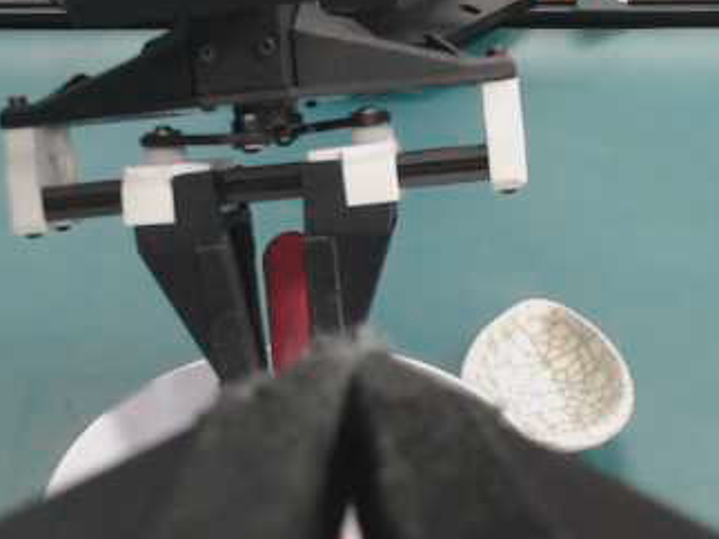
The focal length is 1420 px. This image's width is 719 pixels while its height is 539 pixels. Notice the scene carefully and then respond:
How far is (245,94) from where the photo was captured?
0.394 metres

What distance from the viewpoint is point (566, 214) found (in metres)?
0.656

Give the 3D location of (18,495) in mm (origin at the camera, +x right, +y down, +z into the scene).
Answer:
(-124, 82, 510)

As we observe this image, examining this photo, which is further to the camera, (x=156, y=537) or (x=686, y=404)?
(x=686, y=404)

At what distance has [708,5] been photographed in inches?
31.86

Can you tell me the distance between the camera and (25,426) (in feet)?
1.765

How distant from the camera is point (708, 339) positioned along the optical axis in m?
0.586

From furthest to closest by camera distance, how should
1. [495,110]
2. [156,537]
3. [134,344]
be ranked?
[134,344] > [495,110] > [156,537]

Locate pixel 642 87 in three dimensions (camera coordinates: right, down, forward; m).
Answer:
(0.149, -0.095, 0.754)

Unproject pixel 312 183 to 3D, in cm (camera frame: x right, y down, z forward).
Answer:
(-1.3, -2.4, 39.8)

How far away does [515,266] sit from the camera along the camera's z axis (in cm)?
62.4

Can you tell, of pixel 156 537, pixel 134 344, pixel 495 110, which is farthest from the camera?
pixel 134 344

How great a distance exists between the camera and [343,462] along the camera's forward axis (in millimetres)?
107

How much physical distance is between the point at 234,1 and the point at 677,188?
0.369 m

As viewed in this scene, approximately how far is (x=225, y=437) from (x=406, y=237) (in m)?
0.552

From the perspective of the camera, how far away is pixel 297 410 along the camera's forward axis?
97mm

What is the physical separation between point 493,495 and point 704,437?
478 millimetres

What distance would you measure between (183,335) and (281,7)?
232 millimetres

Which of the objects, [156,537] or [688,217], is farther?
[688,217]

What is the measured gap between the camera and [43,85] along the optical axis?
74.9 cm

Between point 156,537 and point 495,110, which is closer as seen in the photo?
point 156,537

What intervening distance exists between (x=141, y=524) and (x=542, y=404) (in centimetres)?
47.4

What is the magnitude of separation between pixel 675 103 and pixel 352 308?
0.382 meters
